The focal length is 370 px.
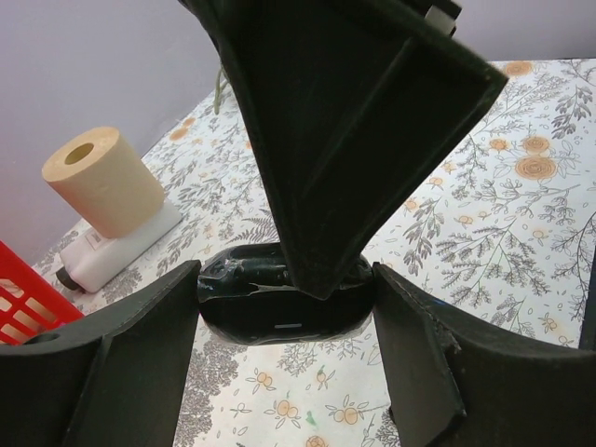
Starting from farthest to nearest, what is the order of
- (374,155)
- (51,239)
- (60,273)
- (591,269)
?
(51,239)
(60,273)
(591,269)
(374,155)

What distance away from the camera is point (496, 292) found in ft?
1.09

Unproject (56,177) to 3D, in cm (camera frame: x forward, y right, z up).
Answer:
(42.1, -27.3, 5.8)

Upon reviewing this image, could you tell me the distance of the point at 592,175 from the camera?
38.1cm

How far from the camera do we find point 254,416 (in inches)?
12.89

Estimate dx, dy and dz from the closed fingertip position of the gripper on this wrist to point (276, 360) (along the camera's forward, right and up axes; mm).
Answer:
(207, -13, -113)

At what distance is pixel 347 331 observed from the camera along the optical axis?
0.434ft

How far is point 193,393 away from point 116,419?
31.6 centimetres

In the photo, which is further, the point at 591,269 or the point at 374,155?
the point at 591,269

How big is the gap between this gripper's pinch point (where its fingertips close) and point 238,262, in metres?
0.03

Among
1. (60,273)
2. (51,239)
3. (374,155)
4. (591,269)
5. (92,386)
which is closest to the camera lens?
(92,386)

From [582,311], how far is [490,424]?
1.036 feet

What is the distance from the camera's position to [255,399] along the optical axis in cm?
33.8

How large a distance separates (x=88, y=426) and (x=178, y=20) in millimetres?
843

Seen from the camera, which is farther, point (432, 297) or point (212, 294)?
point (212, 294)

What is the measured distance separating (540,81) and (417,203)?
10.77 inches

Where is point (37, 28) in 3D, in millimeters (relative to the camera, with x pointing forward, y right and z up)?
(561, -393, 308)

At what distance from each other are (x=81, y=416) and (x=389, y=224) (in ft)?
1.27

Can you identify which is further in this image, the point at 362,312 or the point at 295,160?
the point at 362,312

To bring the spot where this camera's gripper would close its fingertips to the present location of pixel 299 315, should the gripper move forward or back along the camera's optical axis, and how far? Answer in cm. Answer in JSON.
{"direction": "back", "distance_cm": 2.1}

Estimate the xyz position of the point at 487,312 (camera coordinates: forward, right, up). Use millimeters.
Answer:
(324, 176, -76)

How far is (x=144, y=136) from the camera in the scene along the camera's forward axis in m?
0.74

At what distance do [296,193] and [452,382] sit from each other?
60mm

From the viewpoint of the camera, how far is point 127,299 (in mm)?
102

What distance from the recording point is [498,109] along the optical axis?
0.49 metres

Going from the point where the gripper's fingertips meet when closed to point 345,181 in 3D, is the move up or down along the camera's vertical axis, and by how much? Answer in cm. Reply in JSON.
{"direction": "up", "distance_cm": 3.1}

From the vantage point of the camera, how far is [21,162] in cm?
58.1
